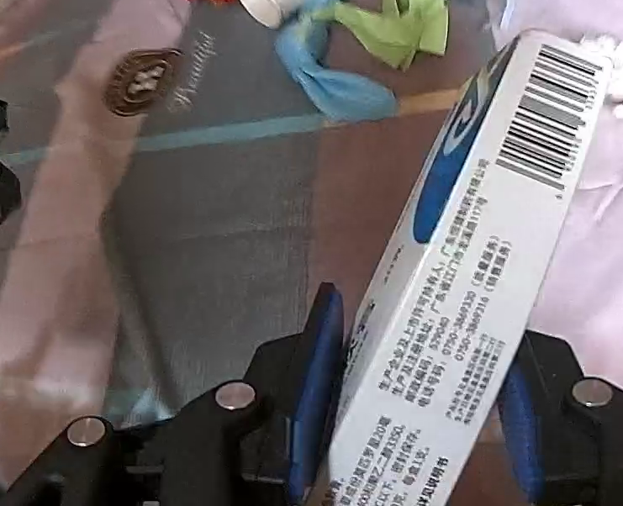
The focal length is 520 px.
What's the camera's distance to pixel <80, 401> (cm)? 29.0 cm
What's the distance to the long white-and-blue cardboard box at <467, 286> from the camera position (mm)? 90 mm
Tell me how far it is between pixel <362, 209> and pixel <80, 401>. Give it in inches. 8.3 in
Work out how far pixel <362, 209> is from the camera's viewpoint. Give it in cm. 29.3 cm
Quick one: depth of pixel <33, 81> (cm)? 49.5 cm
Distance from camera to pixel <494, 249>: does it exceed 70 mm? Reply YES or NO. YES
